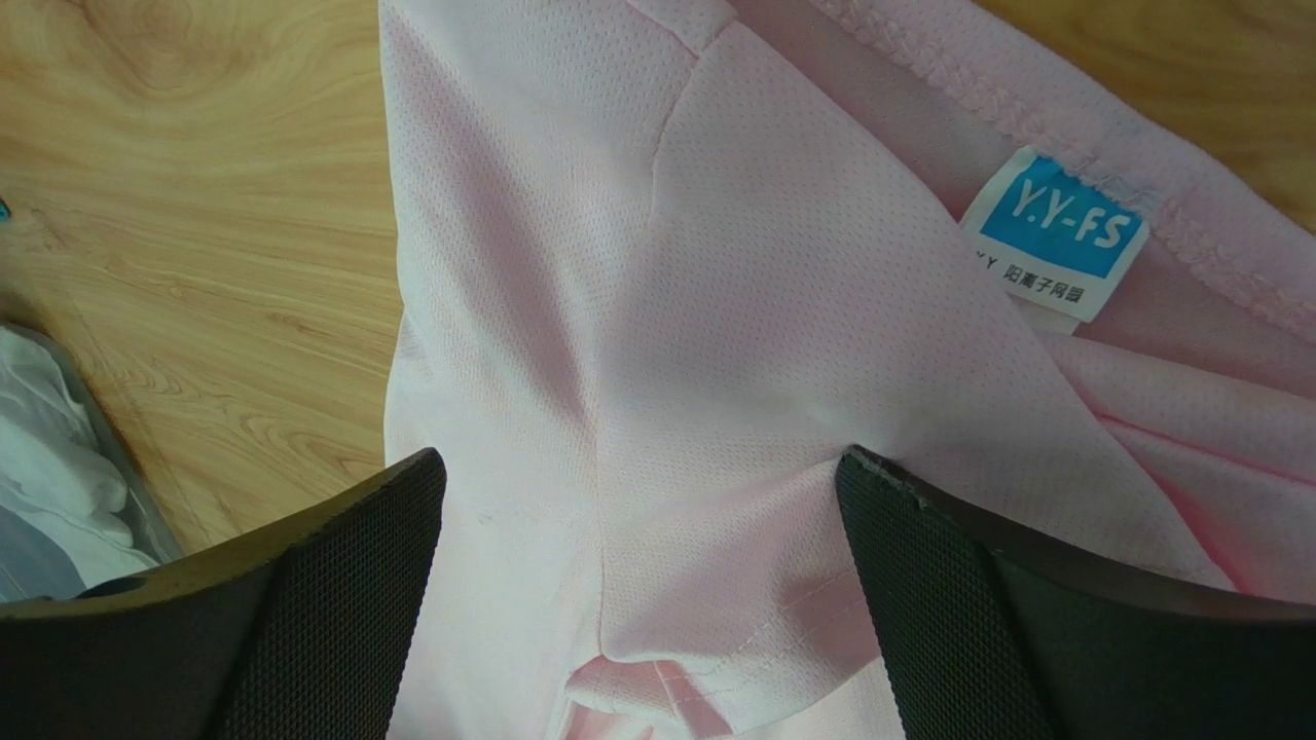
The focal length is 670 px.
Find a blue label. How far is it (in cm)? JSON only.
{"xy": [1057, 231], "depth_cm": 10.6}
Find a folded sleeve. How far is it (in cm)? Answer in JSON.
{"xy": [740, 616], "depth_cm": 16.0}
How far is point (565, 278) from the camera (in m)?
0.153
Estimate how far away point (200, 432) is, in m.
0.354
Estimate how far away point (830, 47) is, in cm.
11.3
